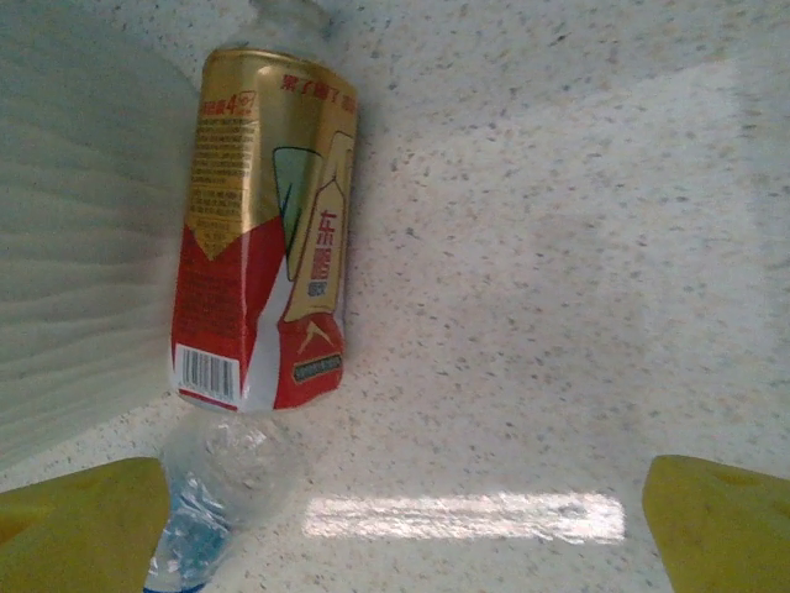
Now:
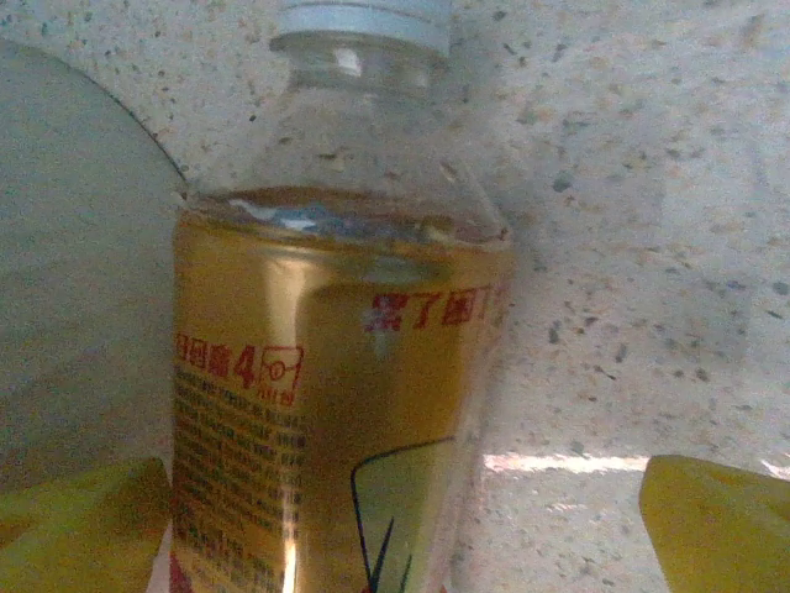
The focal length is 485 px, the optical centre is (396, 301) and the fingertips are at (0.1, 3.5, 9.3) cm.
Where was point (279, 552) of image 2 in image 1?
[240, 184]
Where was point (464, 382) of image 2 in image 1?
[326, 129]
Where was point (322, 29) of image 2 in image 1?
out of view
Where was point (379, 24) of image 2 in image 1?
out of view
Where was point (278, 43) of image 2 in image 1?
[251, 1]
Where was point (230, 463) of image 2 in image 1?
[220, 153]
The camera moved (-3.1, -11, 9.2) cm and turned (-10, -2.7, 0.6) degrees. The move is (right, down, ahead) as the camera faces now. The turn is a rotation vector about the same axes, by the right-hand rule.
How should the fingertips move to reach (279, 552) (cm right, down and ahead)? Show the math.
Match in image 1: (240, 184)
Lens distortion: small
Without the rotation = (240, 184) rotated by (10, 2.7, -0.6) degrees = (255, 94)
Shift in y = 94 - 552 = -458 px
Pixels from centre = 94 - 301 = -207 px
Depth = (focal length * move down - pixels from centre * move ahead) / shift = (485 * (-11) - (-207) * 9.2) / (-458) = (-5335 - (-1904.4)) / (-458) = -3430.6 / (-458) = 7.5 cm
Right of the camera = (x - centre x) * depth / focal length = (279 - 396) * 7.5 / 485 = -1.8 cm
Down from the camera = (y - centre y) * depth / focal length = (552 - 301) * 7.5 / 485 = 3.9 cm
From the fingertips = (right, down, depth) - fingertips = (-1.8, 3.9, 7.5) - (0.1, 3.5, 9.3) = (-1.9, 0.4, -1.8) cm
Between the fingers? yes
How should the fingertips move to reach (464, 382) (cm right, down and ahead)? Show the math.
Match in image 1: (326, 129)
Lens distortion: small
Without the rotation = (326, 129) rotated by (10, 2.7, -0.6) degrees = (342, 28)
Shift in y = 28 - 382 = -354 px
Pixels from centre = 28 - 301 = -273 px
Depth = (focal length * move down - pixels from centre * move ahead) / shift = (485 * (-11) - (-273) * 9.2) / (-354) = (-5335 - (-2511.6)) / (-354) = -2823.4 / (-354) = 8.0 cm
Right of the camera = (x - centre x) * depth / focal length = (464 - 396) * 8.0 / 485 = 1.1 cm
Down from the camera = (y - centre y) * depth / focal length = (382 - 301) * 8.0 / 485 = 1.3 cm
From the fingertips = (right, down, depth) - fingertips = (1.1, 1.3, 8.0) - (0.1, 3.5, 9.3) = (1.0, -2.2, -1.3) cm
Between the fingers? no
